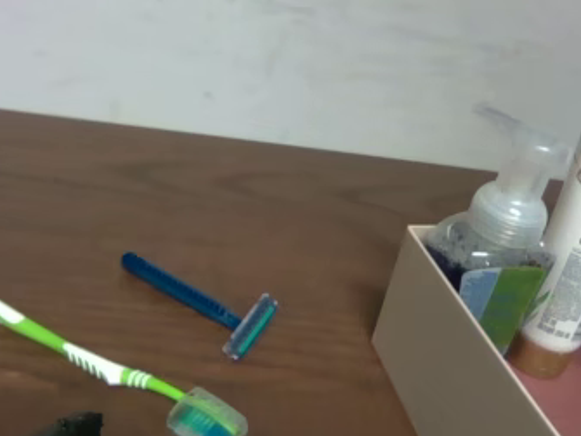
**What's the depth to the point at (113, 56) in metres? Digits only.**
0.569

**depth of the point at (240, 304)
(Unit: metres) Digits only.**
0.391

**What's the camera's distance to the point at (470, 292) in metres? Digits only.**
0.310

